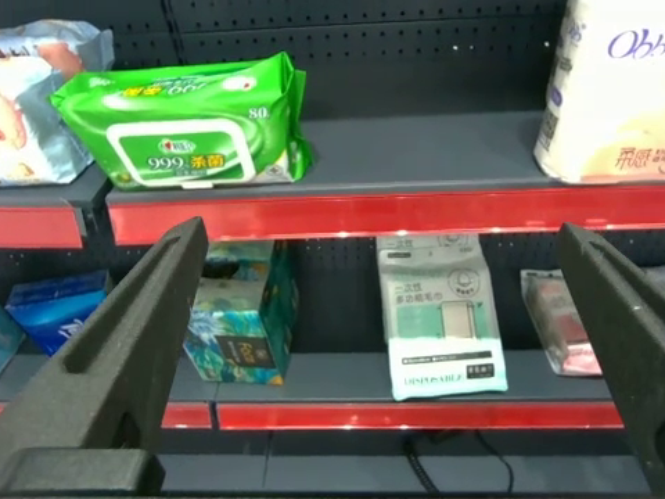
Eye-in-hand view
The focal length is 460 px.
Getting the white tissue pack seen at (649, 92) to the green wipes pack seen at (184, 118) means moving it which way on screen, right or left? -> left
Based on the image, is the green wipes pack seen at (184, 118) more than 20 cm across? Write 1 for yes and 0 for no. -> 0
